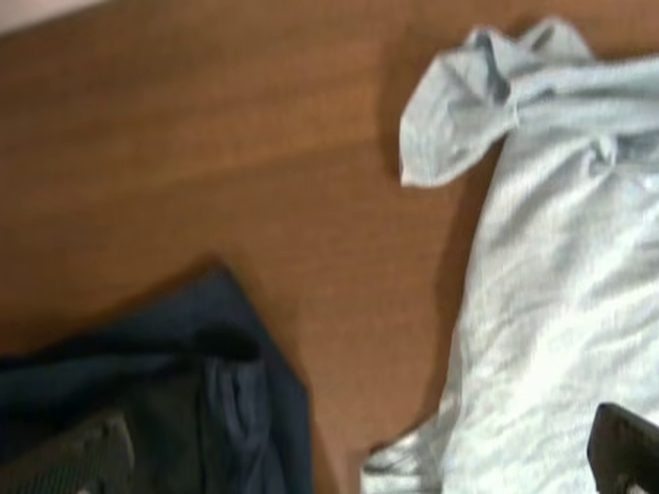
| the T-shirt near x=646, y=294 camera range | 29.1 centimeters |
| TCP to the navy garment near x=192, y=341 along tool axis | 20.4 centimeters |
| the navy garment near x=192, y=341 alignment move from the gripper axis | Left 12.1 centimeters, then down 12.3 centimeters |
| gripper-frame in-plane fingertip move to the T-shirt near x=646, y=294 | Right 17.4 centimeters, then down 7.3 centimeters |
